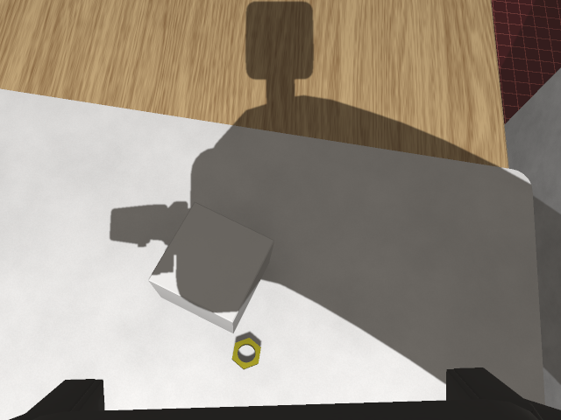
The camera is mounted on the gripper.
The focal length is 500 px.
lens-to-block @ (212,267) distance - 27.0 centimetres
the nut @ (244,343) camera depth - 29.9 centimetres
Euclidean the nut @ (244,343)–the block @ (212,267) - 5.9 centimetres
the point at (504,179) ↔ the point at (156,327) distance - 26.5 centimetres
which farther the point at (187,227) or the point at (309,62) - The point at (309,62)
